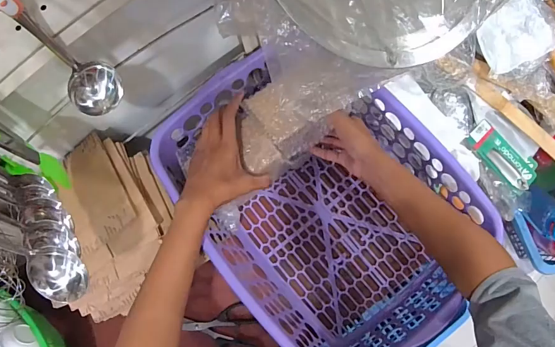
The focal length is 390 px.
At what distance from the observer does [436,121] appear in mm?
602

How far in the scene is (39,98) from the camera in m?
0.410

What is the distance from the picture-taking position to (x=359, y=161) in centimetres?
50.4

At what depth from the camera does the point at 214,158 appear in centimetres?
50.4

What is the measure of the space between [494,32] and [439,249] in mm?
402

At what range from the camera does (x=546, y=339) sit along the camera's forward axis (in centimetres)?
27.3

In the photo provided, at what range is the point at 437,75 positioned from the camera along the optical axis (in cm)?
61.3

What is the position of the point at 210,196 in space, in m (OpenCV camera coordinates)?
(-0.082, 0.029, 0.475)

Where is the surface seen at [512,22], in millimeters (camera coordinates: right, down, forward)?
(431, -261, 571)

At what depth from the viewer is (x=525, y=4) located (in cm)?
57.6

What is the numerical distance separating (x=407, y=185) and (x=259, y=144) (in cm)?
22.2

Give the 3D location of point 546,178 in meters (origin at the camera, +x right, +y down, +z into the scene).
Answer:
(0.611, 0.027, 0.729)

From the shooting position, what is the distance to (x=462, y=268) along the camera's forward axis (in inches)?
15.58

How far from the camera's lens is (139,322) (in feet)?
1.264
